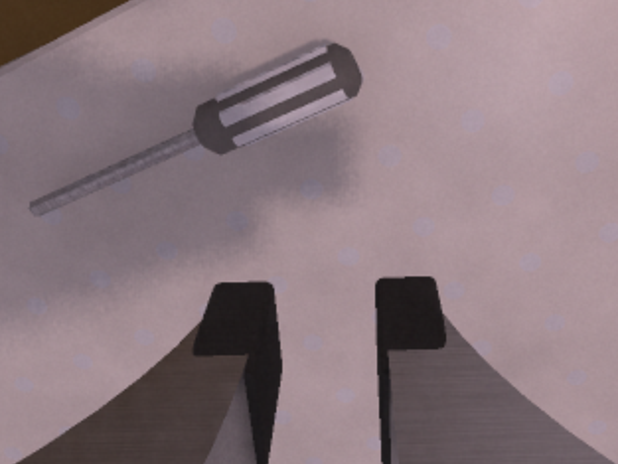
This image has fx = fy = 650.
(1) Let me know the depth of the screwdriver at pixel <239, 117>.
Solution: That's 180 mm.
(2) From the camera, how far is the spot at pixel <559, 168>?
Solution: Estimated at 195 mm.
(3) Checking: how far is the spot at pixel <109, 154> from my camera right now?
Solution: The camera is 207 mm from the spot at pixel <109, 154>.
(4) What's the distance to the spot at pixel <547, 382> from the camera position?
Solution: Approximately 236 mm.
